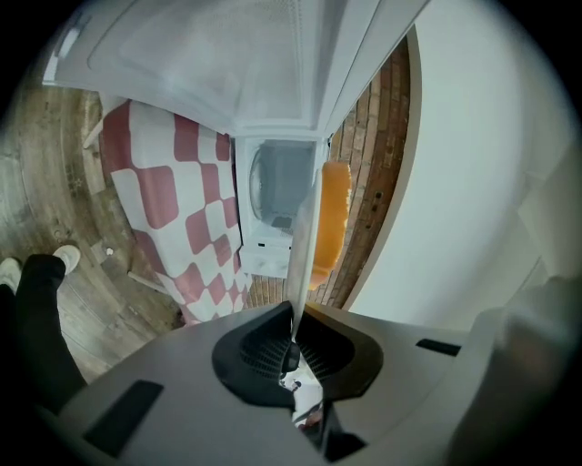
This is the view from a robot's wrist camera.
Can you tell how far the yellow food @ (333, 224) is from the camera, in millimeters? 90 mm
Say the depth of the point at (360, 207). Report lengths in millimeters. 715 mm
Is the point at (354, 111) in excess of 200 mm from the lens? yes
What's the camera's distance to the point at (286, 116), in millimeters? 196 mm
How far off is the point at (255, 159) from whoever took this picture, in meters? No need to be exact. 0.36 m
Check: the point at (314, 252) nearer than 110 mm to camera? yes
